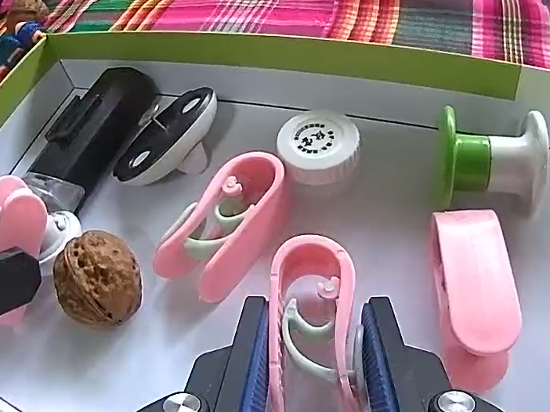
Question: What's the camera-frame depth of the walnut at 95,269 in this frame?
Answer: around 12.7 cm

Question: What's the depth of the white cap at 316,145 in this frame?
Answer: around 14.9 cm

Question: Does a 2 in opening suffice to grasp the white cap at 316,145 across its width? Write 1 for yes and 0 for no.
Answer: 1

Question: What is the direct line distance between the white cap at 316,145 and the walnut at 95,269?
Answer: around 7.6 cm

